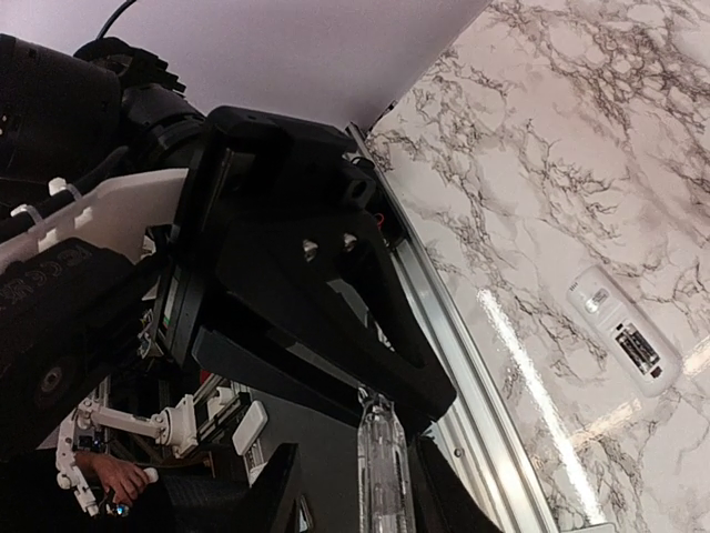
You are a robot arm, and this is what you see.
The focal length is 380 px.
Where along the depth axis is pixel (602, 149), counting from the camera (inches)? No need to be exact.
14
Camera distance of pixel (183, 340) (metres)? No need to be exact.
0.12
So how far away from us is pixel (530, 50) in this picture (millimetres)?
446
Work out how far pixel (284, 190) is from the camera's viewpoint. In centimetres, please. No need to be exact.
12
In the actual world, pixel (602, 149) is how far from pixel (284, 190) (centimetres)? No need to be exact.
40
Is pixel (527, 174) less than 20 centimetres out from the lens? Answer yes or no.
No
